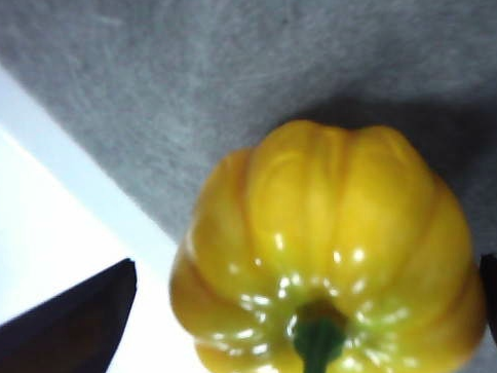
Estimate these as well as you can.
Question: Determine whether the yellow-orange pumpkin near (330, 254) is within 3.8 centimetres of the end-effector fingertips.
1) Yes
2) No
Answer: 1

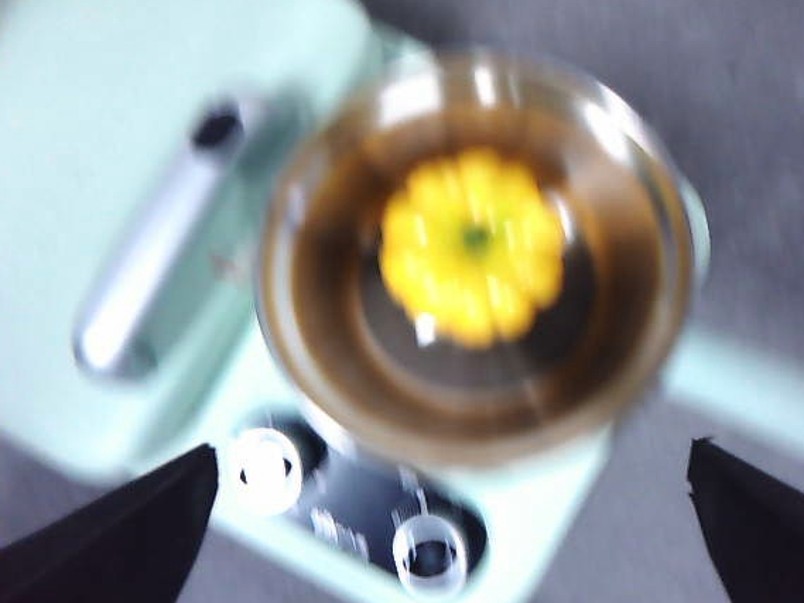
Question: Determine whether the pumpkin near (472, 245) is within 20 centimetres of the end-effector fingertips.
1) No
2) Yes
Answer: 2

